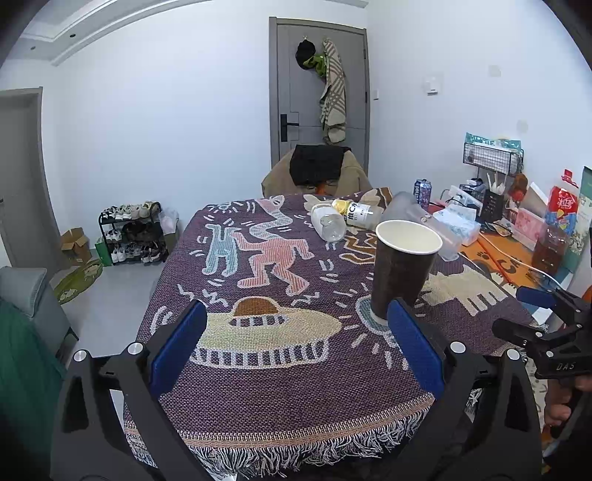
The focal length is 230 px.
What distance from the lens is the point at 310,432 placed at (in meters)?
0.17

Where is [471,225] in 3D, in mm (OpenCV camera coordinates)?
(473, -30, 481)

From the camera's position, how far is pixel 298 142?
180.0cm

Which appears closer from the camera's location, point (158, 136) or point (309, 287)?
point (309, 287)

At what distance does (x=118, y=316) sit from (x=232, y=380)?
1.56 meters

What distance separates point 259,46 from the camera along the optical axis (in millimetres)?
1363

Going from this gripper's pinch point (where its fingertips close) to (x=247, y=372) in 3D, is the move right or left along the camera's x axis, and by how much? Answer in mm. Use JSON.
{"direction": "left", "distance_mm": 58}

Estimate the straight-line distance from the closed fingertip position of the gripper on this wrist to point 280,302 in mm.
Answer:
225

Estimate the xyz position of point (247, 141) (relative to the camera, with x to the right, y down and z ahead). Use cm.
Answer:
(-39.6, -78.0, 172.8)

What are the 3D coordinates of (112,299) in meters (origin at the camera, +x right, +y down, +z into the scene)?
(-1.436, 0.490, 1.303)

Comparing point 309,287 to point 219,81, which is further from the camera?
point 219,81

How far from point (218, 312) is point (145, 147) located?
189.5cm

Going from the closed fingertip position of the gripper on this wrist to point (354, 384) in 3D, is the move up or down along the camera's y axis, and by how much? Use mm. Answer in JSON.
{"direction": "down", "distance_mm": 134}

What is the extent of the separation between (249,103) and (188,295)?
171.9cm

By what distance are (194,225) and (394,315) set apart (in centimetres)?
57.9

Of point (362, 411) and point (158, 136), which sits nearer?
point (362, 411)

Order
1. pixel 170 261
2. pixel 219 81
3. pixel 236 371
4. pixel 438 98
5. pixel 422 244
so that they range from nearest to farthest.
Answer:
pixel 236 371 < pixel 422 244 < pixel 170 261 < pixel 438 98 < pixel 219 81

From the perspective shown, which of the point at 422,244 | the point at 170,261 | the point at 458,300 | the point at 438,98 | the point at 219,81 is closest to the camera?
the point at 422,244

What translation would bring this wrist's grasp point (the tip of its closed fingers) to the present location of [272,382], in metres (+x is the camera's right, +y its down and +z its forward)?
(-0.027, 0.132, 0.092)

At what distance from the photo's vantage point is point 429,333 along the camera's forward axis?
7.5 cm

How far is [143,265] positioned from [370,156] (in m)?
2.32

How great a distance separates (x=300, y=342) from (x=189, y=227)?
17.38 inches

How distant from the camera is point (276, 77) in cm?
151.3

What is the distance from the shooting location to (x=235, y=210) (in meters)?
0.66

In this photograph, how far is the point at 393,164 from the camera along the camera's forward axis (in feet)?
5.26

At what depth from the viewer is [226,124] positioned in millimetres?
1628

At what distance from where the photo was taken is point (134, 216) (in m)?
1.54
